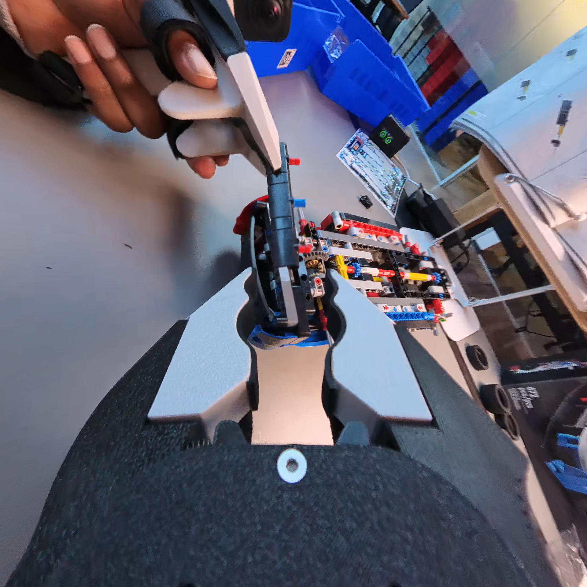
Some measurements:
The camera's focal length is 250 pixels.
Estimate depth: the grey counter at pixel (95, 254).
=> 0.169 metres
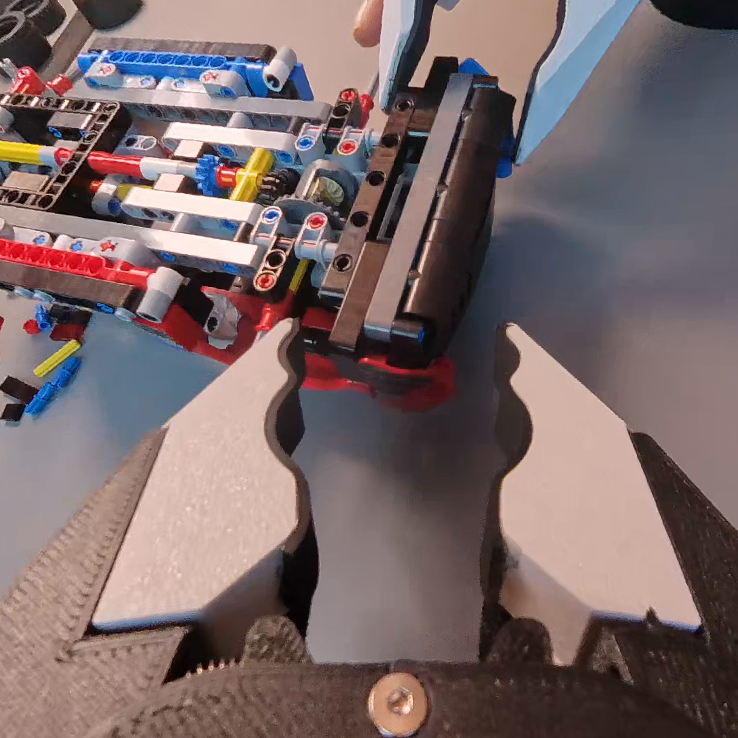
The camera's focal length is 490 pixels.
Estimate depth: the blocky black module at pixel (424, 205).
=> 0.145 metres
